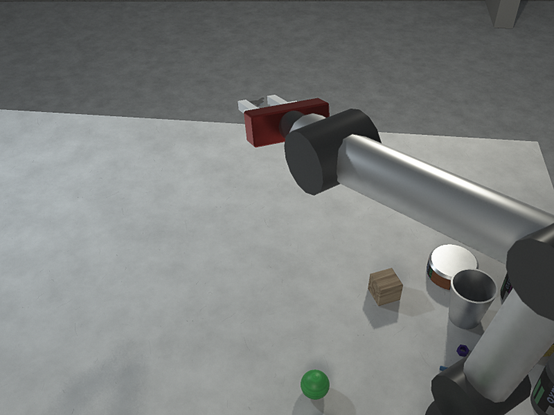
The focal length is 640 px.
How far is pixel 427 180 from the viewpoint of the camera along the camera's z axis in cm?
67.0

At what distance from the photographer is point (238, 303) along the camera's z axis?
3.519 ft

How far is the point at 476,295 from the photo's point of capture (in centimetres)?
104.4

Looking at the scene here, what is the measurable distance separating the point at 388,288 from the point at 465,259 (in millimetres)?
159

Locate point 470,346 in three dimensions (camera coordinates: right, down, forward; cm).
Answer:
(30.7, 22.2, 100.9)

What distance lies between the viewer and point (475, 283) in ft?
3.395

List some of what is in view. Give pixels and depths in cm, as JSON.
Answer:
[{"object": "ball", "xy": [314, 384], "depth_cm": 91.3}, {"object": "can", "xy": [449, 263], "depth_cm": 109.3}, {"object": "cube", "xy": [385, 286], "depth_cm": 104.7}, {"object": "cup", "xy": [472, 290], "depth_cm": 104.5}]

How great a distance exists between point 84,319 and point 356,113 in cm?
57.9

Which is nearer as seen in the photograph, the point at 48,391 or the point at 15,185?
the point at 48,391

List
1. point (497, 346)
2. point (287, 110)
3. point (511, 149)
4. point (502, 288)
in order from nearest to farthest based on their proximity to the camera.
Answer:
point (497, 346) → point (287, 110) → point (502, 288) → point (511, 149)

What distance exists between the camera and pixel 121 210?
124.1 centimetres

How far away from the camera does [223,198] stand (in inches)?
49.97

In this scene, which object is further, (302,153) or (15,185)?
(15,185)

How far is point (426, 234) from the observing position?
119.4 cm

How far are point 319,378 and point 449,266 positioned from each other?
0.325m

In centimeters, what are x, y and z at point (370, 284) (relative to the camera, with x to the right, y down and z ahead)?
(15.9, 13.1, 107.7)

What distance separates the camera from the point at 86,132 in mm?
1432

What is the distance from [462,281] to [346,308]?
195 millimetres
